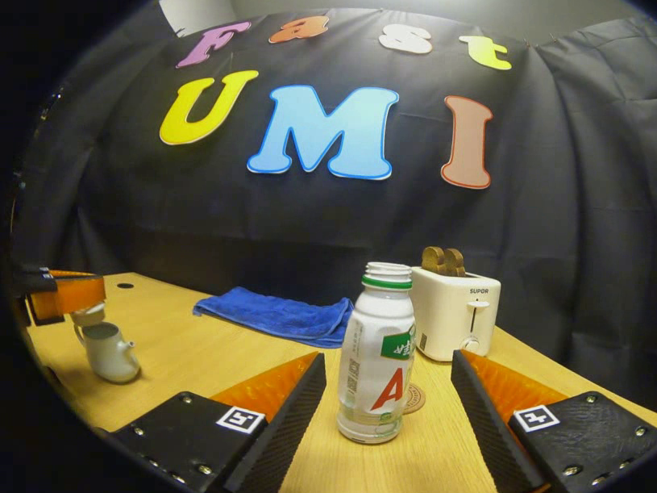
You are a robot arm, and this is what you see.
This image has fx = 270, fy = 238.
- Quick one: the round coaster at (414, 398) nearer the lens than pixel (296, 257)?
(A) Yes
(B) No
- (A)
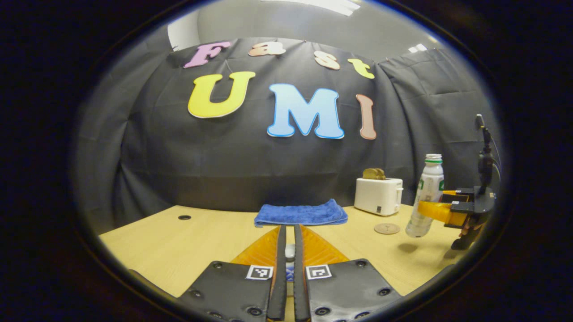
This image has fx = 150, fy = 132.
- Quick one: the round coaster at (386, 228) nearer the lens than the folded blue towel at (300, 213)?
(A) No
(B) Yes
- (B)
